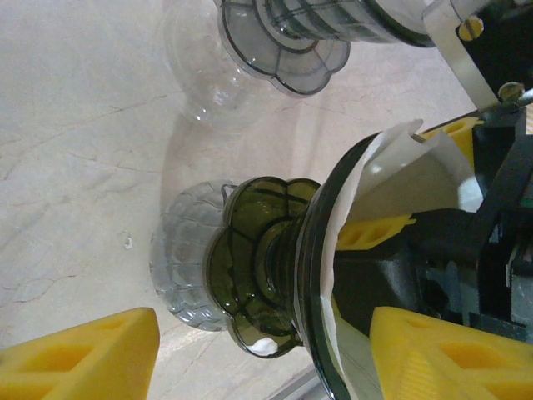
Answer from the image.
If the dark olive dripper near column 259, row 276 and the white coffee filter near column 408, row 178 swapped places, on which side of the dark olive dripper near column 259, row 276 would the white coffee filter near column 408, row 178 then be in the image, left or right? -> Left.
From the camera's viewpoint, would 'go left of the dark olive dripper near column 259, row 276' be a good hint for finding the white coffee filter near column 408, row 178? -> No.
